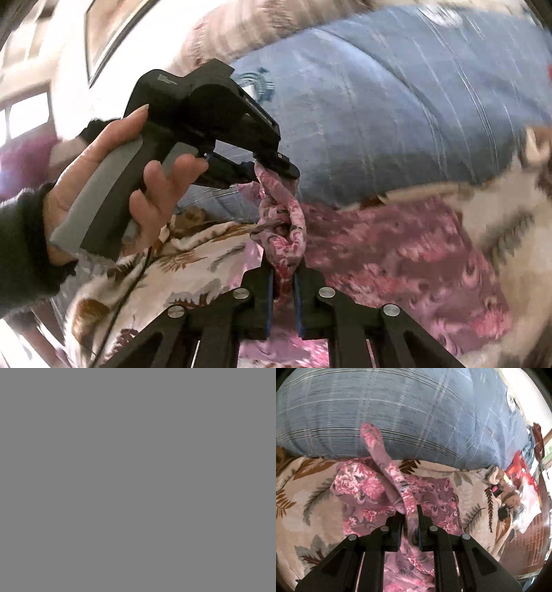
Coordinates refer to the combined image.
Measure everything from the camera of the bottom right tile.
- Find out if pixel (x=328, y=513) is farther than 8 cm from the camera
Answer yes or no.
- Yes.
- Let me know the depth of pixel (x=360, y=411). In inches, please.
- 6.6 in or so.
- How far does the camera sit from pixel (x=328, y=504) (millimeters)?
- 179 mm.
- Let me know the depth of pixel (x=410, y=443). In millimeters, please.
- Pixel (x=410, y=443) sits about 259 mm away.
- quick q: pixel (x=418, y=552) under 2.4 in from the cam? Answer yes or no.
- No.
